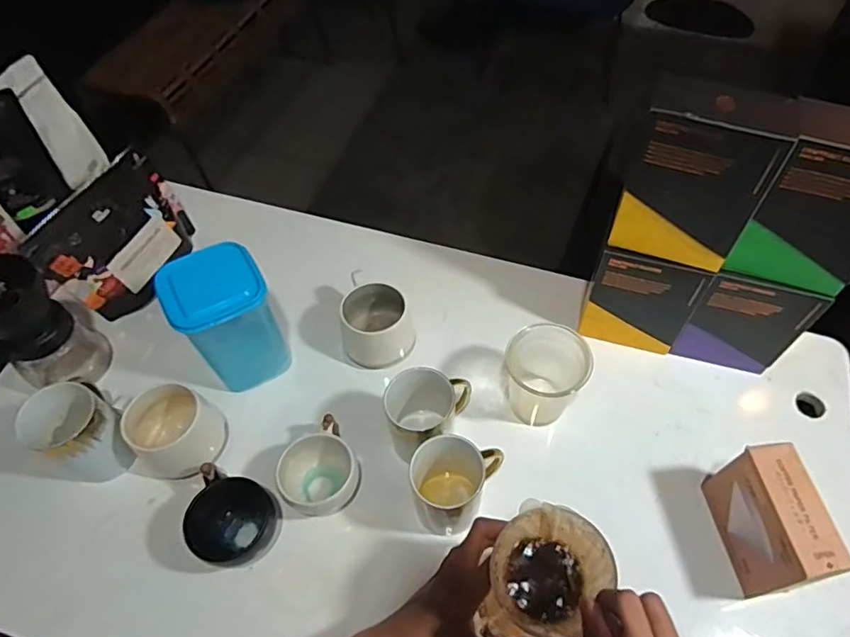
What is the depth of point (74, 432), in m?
0.55
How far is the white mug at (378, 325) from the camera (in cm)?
69.0
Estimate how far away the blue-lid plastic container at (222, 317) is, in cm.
63.2
